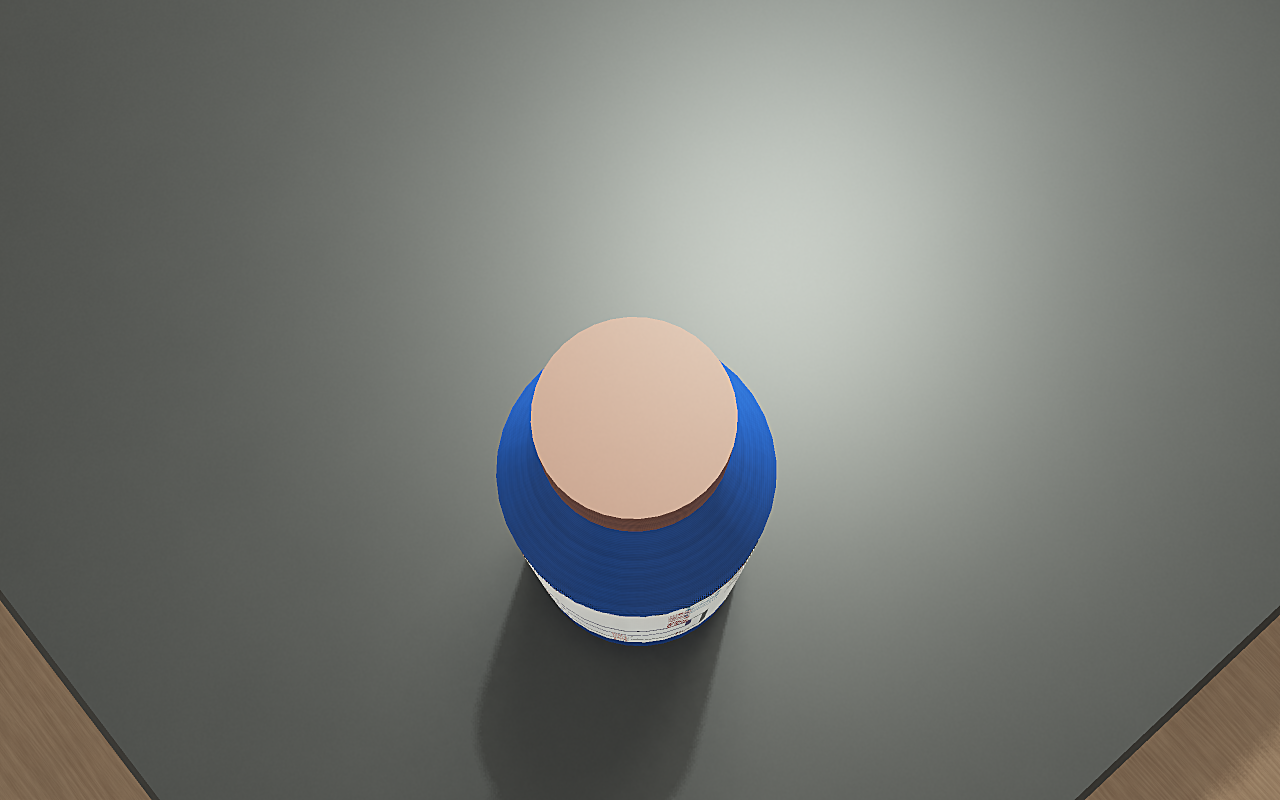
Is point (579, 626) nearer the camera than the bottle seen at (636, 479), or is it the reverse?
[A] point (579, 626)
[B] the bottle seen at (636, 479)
B

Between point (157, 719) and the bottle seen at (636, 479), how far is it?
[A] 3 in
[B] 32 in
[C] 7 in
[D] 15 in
C

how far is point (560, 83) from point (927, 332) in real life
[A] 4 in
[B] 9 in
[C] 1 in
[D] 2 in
A

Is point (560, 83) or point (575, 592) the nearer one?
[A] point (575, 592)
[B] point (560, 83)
A

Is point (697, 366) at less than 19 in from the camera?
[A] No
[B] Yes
B

